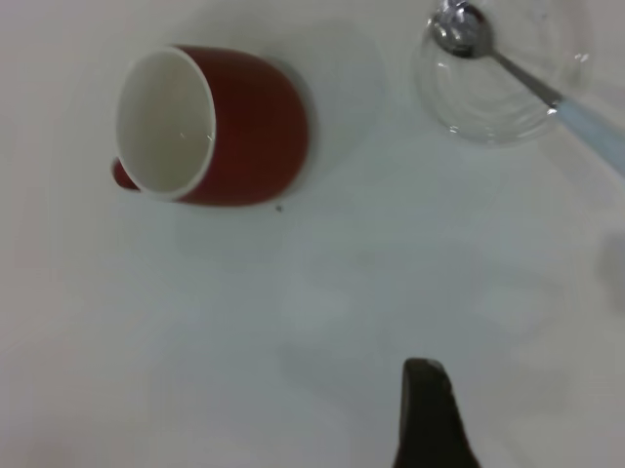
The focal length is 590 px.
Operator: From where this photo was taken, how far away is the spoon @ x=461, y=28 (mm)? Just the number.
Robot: 316
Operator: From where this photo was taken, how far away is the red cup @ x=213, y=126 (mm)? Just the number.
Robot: 304
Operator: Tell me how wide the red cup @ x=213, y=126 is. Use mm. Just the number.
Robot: 112
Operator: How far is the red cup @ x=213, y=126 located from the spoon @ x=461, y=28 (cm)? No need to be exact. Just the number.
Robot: 14
